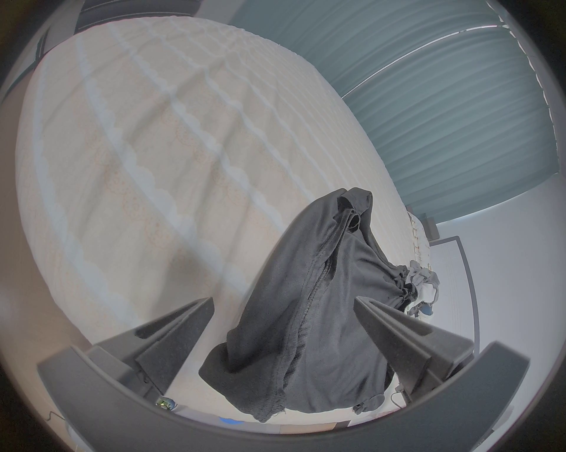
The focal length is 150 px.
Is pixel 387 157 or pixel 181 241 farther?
pixel 387 157

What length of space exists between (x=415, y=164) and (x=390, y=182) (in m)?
0.625

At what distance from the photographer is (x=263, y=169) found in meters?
0.176

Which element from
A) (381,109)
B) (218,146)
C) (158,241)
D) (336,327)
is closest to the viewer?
(158,241)

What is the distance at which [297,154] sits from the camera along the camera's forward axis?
0.231 metres

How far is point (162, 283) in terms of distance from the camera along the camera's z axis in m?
0.086

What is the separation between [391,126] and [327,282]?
63.50 inches

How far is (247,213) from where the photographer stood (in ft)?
0.483

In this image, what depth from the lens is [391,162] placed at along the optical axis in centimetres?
126.1

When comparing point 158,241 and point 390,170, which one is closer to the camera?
point 158,241

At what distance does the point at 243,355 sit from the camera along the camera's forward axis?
3.68 inches

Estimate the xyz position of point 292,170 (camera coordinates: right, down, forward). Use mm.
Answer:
(14, -79, 211)

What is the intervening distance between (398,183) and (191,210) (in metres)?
1.838

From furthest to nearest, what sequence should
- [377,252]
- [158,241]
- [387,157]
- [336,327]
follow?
[387,157]
[377,252]
[336,327]
[158,241]

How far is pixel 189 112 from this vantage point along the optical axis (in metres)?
0.129

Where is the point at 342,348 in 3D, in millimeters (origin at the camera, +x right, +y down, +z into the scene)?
(87, 178, 176)

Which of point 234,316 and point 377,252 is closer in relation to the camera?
point 234,316

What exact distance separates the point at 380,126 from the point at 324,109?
1.143 m

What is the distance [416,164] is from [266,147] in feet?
5.585

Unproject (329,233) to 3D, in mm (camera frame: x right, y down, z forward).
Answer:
(65, 10, 207)

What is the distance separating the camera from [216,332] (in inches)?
3.89

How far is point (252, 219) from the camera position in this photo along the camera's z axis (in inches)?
5.87

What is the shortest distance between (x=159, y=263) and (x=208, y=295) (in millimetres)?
44
